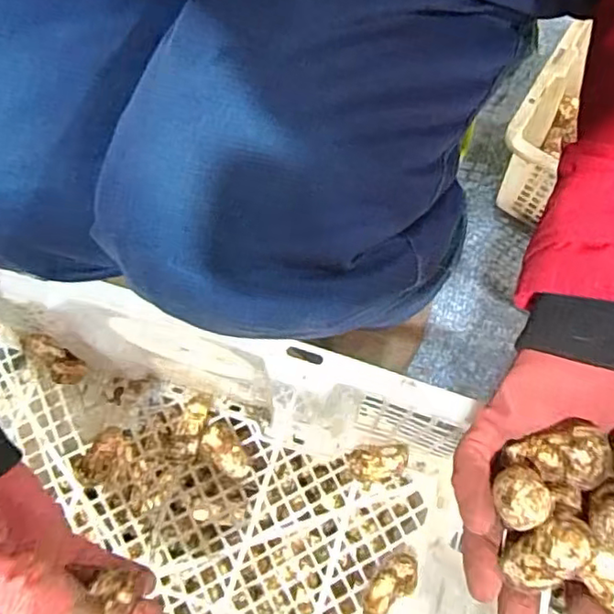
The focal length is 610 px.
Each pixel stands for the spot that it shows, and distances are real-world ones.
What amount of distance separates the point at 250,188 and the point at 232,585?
35.1cm

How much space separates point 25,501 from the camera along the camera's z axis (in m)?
0.323

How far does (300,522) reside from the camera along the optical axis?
0.475 m

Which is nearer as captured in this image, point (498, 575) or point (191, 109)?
point (191, 109)

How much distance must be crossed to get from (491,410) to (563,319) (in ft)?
0.187

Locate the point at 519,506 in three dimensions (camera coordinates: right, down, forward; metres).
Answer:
(0.086, 0.081, 0.246)

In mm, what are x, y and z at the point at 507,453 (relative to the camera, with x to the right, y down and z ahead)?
(96, 70, 290)

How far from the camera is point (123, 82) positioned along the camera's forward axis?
11.38 inches

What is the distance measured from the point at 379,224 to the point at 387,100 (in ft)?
0.163

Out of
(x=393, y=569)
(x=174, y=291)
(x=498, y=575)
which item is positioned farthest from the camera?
(x=393, y=569)

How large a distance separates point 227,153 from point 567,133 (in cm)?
60.4

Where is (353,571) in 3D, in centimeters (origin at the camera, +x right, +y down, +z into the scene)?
(3.5, 19.6, 46.2)

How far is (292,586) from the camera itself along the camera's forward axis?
0.464 m

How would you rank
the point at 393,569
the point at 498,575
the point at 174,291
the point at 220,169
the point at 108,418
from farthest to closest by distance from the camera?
the point at 108,418
the point at 393,569
the point at 498,575
the point at 174,291
the point at 220,169

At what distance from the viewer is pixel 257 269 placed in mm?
233

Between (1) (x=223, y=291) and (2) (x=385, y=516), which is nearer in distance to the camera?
(1) (x=223, y=291)

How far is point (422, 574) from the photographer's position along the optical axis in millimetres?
459

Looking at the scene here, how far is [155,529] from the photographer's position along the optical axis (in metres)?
0.481

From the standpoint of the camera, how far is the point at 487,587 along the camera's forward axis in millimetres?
268

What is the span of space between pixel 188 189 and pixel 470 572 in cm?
20.5

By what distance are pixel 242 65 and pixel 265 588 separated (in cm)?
38.2

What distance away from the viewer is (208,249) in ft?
0.748

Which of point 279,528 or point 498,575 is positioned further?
point 279,528
